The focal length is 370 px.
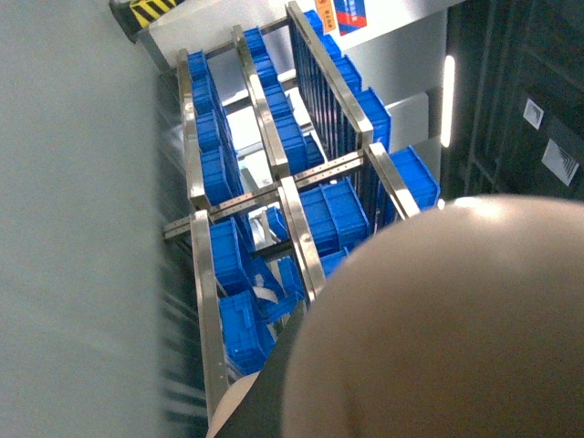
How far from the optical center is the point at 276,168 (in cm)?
220.4

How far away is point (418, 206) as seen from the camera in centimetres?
176.5

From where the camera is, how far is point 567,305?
2.14 inches

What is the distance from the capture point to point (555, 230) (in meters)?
0.061

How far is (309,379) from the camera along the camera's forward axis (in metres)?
0.070

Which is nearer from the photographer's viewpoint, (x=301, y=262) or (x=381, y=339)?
(x=381, y=339)

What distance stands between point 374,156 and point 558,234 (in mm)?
2147

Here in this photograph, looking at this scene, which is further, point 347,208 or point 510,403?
point 347,208

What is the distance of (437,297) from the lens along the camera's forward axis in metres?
0.061

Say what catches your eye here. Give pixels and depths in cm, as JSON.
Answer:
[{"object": "steel shelf tiers", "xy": [275, 164], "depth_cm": 220.5}]

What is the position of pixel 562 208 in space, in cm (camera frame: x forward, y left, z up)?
(6.7, -4.8, 0.3)

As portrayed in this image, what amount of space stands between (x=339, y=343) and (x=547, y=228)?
0.135ft

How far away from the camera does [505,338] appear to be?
0.181 feet

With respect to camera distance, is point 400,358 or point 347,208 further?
point 347,208

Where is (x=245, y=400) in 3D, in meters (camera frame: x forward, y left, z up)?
(0.092, 0.014, -0.045)

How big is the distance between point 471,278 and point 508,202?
0.024 meters

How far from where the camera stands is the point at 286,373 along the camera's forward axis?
8.9 centimetres
